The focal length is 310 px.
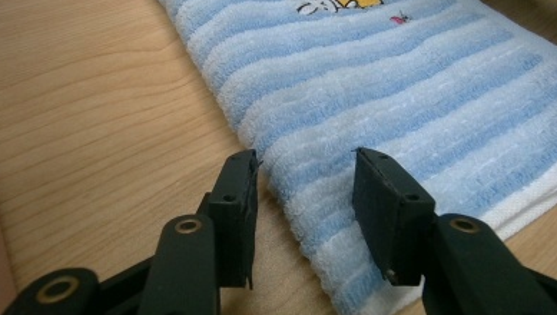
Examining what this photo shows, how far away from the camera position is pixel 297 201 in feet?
0.350

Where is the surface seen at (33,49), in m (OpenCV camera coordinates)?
(-0.120, -0.053, 0.150)

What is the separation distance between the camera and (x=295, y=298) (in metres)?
0.099

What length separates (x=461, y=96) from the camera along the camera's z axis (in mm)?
134

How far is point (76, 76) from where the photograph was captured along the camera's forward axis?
0.142 metres

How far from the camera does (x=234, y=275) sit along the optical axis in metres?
0.074

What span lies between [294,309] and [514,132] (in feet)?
0.366

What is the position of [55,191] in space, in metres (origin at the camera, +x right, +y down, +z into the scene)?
(-0.082, 0.012, 0.112)

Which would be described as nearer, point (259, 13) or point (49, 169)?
point (49, 169)

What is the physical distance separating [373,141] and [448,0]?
11.0 cm

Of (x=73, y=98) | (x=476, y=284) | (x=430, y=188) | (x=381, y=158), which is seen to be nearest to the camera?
(x=476, y=284)

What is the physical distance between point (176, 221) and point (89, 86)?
106mm

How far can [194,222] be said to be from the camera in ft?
0.222

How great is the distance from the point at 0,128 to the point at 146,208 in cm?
7.4

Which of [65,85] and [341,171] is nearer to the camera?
[341,171]

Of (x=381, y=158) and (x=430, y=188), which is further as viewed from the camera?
(x=430, y=188)

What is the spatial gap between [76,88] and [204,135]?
0.065m

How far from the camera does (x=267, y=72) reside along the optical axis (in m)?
0.125

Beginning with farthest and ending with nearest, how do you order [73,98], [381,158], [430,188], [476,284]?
1. [73,98]
2. [430,188]
3. [381,158]
4. [476,284]

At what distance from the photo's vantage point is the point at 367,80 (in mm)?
133

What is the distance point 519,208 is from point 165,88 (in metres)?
0.151

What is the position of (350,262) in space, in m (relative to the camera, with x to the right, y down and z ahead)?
(0.022, 0.032, 0.094)

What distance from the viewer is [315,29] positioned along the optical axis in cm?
14.7
